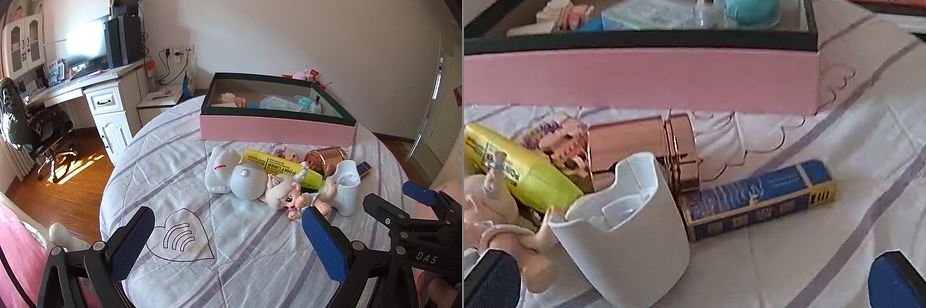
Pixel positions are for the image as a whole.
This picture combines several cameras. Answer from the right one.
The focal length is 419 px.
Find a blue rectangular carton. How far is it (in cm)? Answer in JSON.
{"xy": [761, 199], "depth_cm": 20.2}
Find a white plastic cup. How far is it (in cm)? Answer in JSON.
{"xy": [625, 236], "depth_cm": 15.6}
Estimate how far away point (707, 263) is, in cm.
18.9
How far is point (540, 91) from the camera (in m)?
0.299
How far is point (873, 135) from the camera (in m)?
0.246
